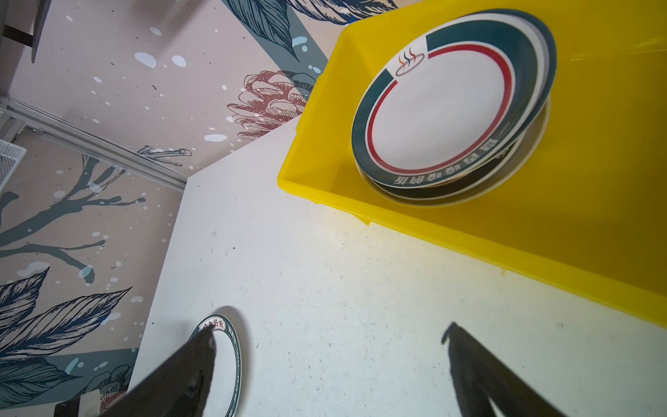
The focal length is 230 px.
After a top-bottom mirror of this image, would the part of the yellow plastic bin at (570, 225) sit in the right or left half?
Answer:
Right.
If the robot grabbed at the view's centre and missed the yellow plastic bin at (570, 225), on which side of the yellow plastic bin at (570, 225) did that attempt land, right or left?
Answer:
Left.
